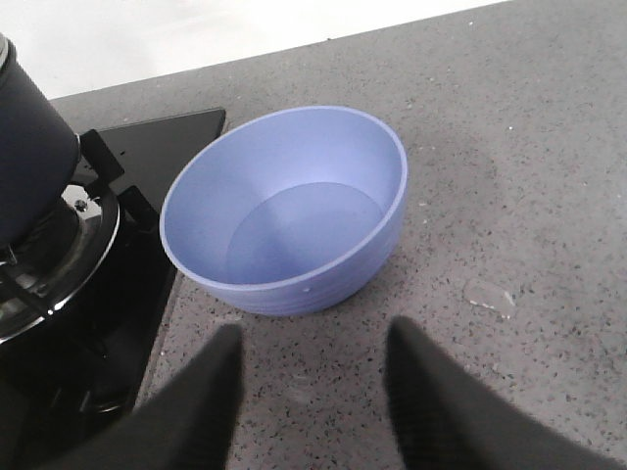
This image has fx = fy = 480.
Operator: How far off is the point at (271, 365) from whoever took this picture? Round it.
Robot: about 28 cm
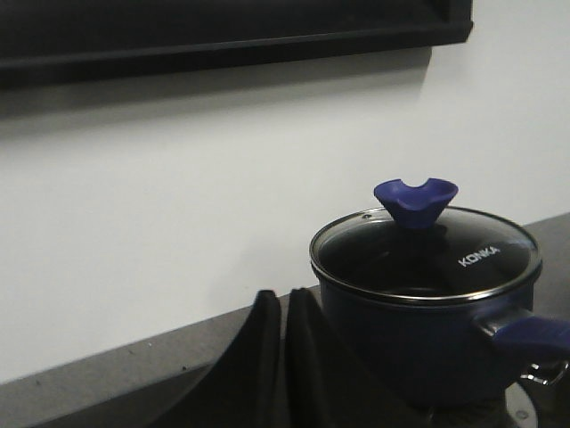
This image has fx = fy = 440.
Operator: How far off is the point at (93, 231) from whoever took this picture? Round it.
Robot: about 50 cm
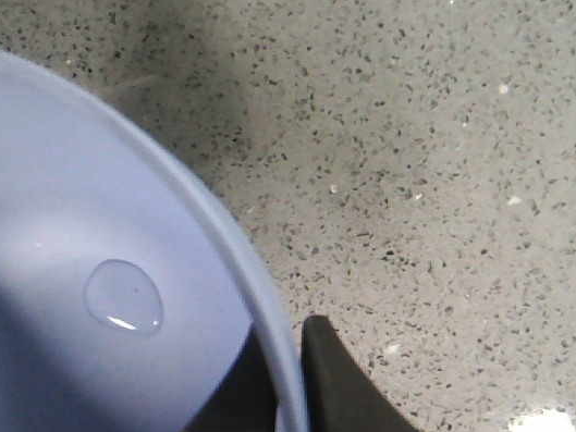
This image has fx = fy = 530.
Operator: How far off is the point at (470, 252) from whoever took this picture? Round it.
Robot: about 20 cm
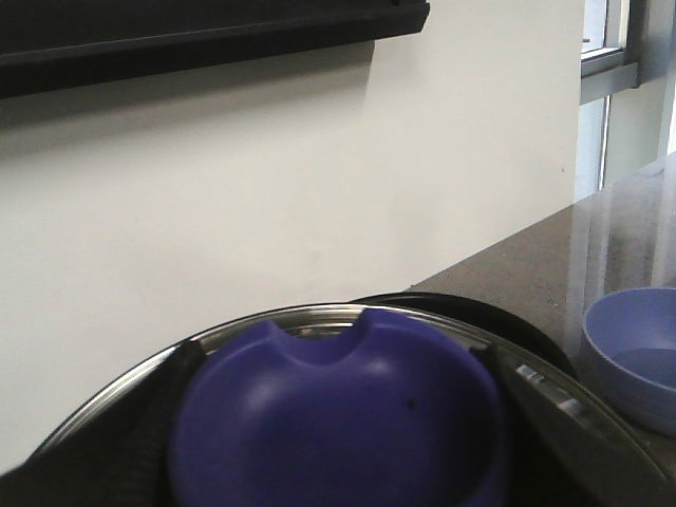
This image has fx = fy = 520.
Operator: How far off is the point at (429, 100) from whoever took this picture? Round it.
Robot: about 58 cm
